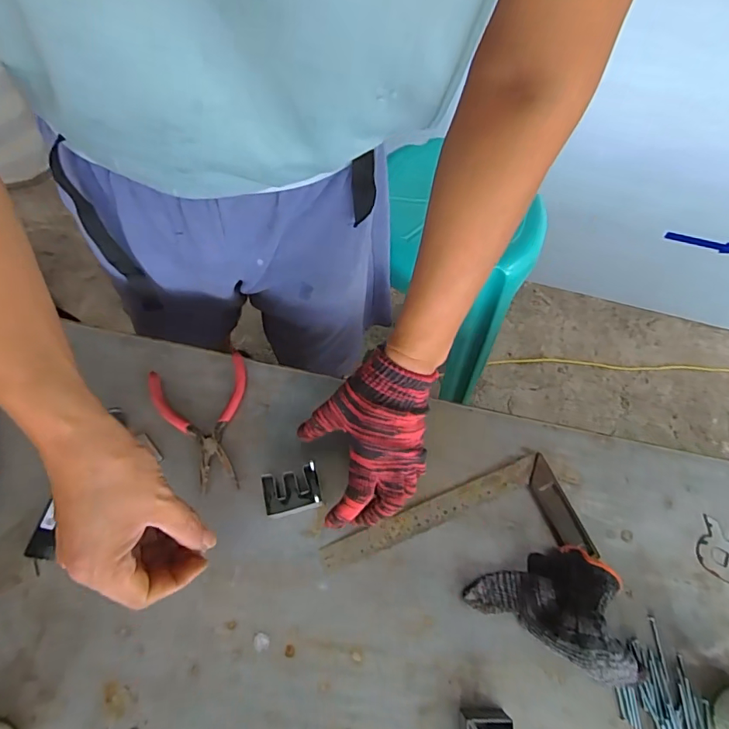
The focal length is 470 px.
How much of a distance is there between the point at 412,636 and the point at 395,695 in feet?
0.160

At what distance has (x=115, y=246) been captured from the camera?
1.650ft

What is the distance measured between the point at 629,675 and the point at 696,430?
121.9cm

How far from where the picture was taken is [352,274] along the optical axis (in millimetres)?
579

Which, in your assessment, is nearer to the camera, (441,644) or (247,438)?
(441,644)

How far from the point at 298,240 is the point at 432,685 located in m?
0.443

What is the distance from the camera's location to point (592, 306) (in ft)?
4.799

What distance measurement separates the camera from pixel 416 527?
46.3cm

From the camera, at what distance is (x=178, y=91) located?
24.9cm

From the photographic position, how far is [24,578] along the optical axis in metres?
0.427

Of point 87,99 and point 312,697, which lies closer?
point 87,99

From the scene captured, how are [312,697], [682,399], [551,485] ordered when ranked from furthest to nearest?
[682,399] → [551,485] → [312,697]

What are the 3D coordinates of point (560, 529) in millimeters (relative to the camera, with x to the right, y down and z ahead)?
(198, 167, 471)

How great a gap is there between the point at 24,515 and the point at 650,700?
0.603 metres

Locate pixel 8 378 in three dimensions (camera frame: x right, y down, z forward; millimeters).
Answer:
(-209, 8, 273)

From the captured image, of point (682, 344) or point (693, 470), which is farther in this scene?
point (682, 344)

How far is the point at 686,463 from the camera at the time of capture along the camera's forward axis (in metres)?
0.512

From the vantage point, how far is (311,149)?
29.1 centimetres

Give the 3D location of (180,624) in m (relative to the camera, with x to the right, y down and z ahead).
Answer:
(-0.166, 0.235, 0.421)

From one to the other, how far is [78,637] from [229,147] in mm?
434

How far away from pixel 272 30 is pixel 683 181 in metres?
1.940

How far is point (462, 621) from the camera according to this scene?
43.5 cm

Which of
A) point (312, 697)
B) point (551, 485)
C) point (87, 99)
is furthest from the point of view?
point (551, 485)
